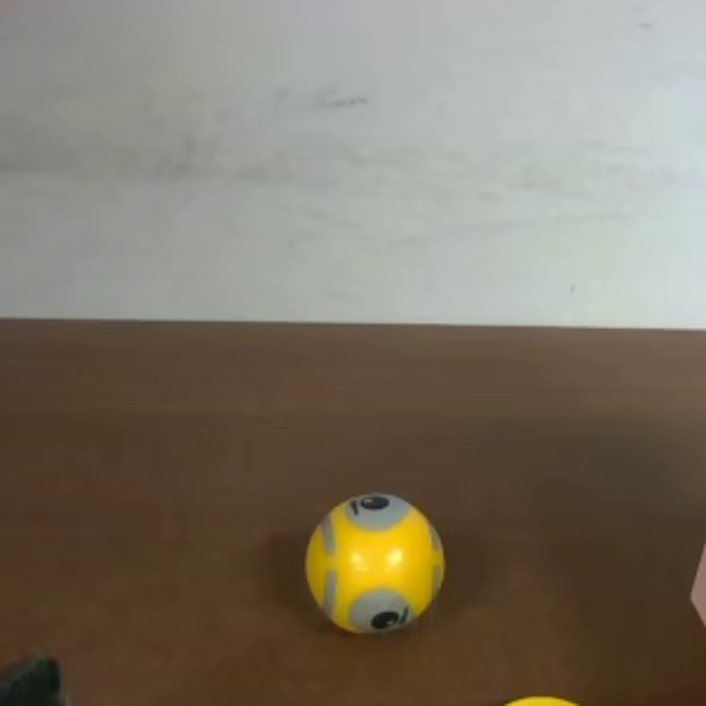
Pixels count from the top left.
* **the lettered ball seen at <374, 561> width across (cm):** 5.6
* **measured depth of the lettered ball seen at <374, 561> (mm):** 305
